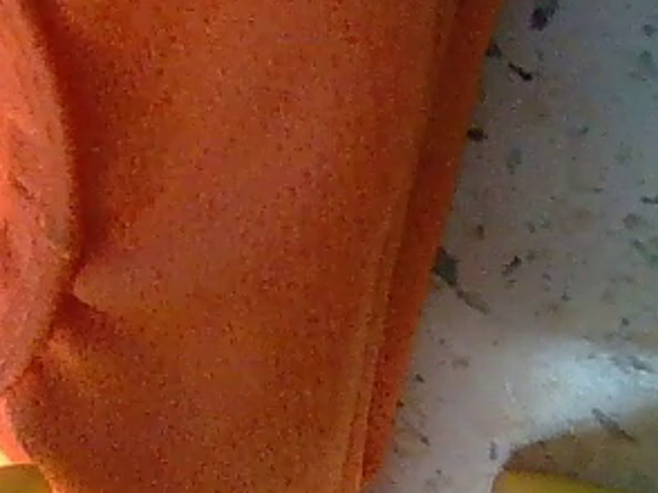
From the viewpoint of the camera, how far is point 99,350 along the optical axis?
3.74 inches

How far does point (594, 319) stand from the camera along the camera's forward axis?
0.261ft

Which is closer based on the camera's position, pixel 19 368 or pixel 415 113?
pixel 415 113

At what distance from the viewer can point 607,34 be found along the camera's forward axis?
6.8 centimetres

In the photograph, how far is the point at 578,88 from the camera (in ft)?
0.235

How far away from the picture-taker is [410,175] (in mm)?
77

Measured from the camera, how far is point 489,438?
0.093 m

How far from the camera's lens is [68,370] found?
98 mm

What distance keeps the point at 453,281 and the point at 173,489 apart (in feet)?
0.124

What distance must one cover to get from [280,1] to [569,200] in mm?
30

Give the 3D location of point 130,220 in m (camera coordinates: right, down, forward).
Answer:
(-0.020, -0.003, 0.087)

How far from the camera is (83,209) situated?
3.52 inches

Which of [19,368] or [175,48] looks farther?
[19,368]

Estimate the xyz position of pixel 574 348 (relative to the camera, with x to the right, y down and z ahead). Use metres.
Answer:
(0.022, 0.009, 0.082)

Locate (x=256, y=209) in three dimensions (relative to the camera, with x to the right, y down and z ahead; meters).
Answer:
(-0.007, -0.003, 0.079)

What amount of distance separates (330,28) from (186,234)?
0.085 feet

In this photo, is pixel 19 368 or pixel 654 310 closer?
pixel 654 310

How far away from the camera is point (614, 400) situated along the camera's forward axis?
3.21 inches
